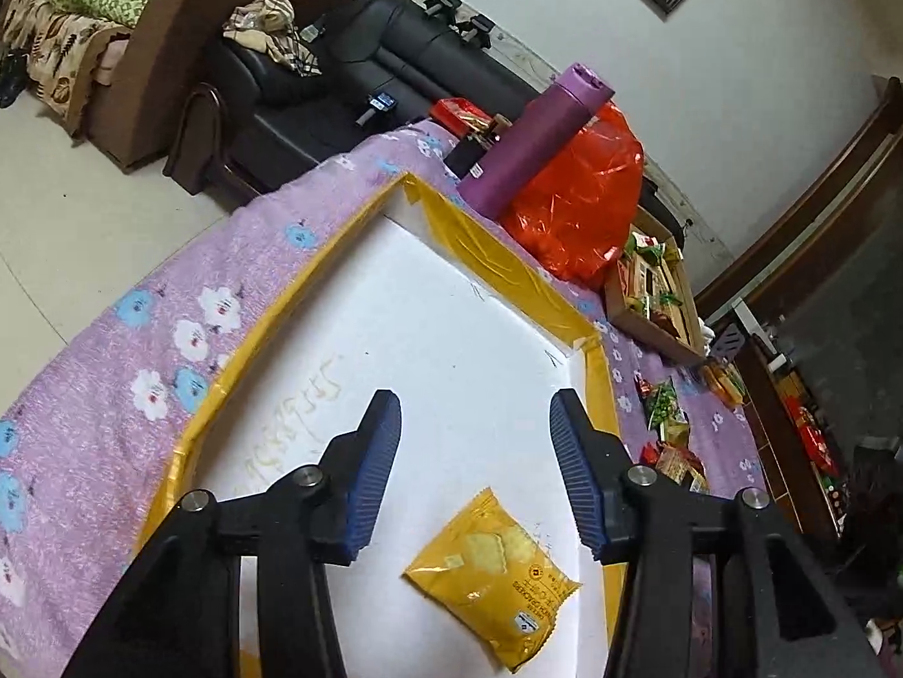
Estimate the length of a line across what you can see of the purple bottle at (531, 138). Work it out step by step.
Real size ≈ 6.0 cm
Endpoints: (513, 121), (552, 157)
Apparent size = √((552 - 513)² + (157 - 121)²) = 53 px
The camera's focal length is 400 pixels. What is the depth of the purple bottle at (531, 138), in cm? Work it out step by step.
Distance from the camera = focal length × real size / apparent size = 400 × 6.0 / 53 = 45.3 cm
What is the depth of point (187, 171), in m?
1.04
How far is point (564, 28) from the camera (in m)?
1.42
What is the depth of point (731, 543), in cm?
5.4
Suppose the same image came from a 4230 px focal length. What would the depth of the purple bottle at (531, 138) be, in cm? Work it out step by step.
Distance from the camera = focal length × real size / apparent size = 4230 × 6.0 / 53 = 478.9 cm
